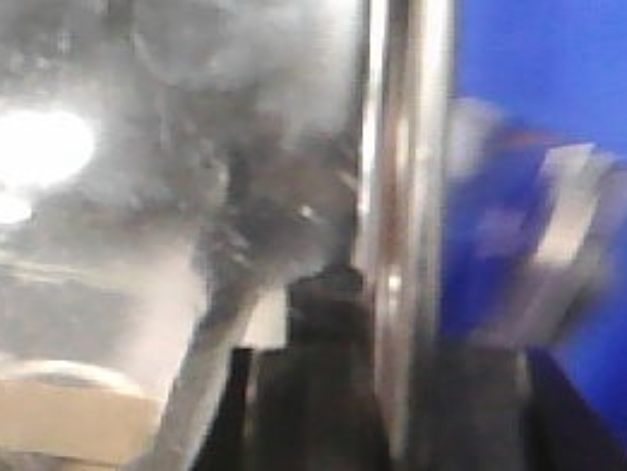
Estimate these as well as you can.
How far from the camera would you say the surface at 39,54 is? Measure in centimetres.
Roughly 16.0 centimetres
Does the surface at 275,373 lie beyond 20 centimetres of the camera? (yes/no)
No
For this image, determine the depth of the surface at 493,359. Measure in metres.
Roughly 0.115 metres
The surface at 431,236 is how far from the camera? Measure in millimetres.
Roughly 128 millimetres
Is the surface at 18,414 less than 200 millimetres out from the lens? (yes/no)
Yes
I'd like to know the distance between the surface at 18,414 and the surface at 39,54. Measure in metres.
Roughly 0.048 metres
